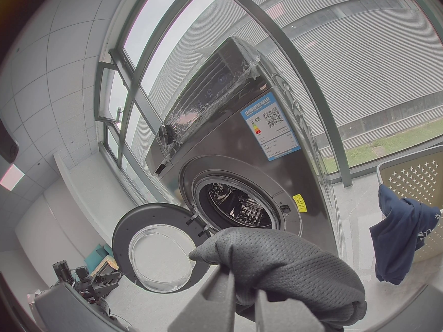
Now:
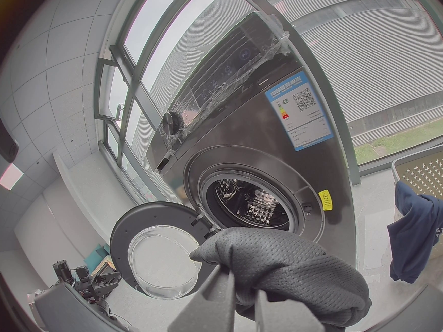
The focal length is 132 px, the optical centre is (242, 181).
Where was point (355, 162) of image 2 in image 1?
[346, 165]
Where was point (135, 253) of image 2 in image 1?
[135, 251]
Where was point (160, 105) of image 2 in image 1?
[159, 108]
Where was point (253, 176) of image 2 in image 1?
[237, 181]
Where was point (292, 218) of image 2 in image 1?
[273, 219]
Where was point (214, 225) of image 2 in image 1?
[207, 225]
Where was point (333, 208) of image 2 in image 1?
[307, 211]
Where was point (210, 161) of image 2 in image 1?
[200, 168]
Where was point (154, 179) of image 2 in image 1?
[154, 181]
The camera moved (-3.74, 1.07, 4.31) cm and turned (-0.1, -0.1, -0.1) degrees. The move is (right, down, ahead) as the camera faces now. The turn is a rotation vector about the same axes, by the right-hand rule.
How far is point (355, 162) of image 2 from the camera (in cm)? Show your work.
In image 1: (346, 165)
Lens distortion: too large to triangulate
Estimated depth ≈ 68.9 cm
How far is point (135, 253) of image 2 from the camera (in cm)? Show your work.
In image 1: (135, 251)
Lens distortion: too large to triangulate
Estimated depth ≈ 36.9 cm
